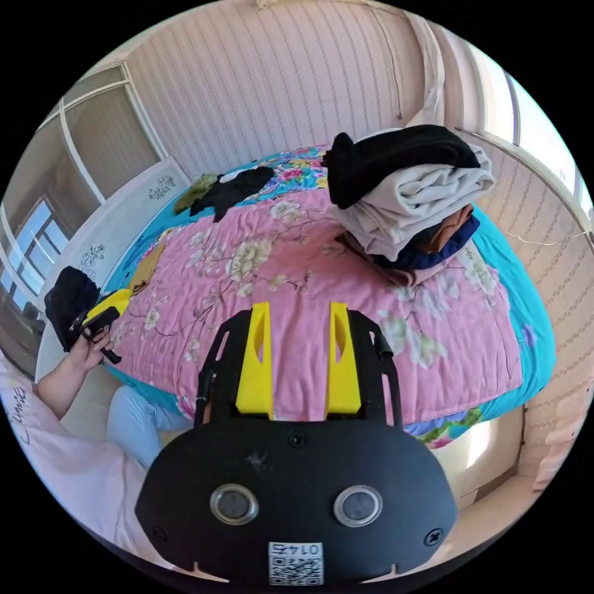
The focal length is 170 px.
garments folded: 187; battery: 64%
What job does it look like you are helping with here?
It looks like clothes are being sorted and stacked on a bed.

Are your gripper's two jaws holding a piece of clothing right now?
No, the jaws are open with nothing between them.

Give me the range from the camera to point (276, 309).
437 millimeters

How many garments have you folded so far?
I have folded 187 garments so far.

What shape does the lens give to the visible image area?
A circle, with black corners

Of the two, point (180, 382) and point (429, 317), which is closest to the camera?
point (429, 317)

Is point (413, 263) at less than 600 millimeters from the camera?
yep

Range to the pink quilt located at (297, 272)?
490 millimeters

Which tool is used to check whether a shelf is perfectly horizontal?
A spirit level

